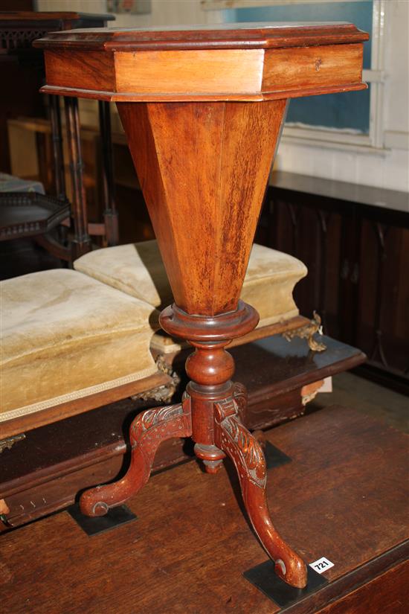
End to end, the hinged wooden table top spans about 40 centimetres.
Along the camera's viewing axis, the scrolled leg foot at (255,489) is 167 centimetres out.
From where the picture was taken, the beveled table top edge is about 139 centimetres away.
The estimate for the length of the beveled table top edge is 42 centimetres.
